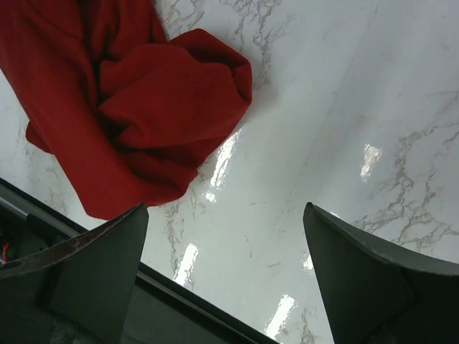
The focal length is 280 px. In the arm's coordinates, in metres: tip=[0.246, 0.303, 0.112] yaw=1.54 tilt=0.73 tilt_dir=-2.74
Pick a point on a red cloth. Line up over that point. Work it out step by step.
Red cloth: pixel (131, 107)
Where the gripper would land: (266, 173)
Error right in the image ≈ -0.084 m
Error up in the image ≈ 0.055 m
Image right, in the arm's axes = (cos(yaw), sin(yaw)) = (cos(1.54), sin(1.54)) = (0.031, 1.000)
Image up, in the arm's axes = (-sin(yaw), cos(yaw)) = (-1.000, 0.031)
Move = error right × image right + error up × image up = -0.084 × (0.031, 1.000) + 0.055 × (-1.000, 0.031) = (-0.058, -0.082) m
New position = tip + move = (0.246, 0.303) + (-0.058, -0.082) = (0.188, 0.221) m
Distance to move = √((-0.058)² + (-0.082)²) = 0.100 m
Lined up before the move (within 0.02 m)? 0.100 ≥ 0.02, so no
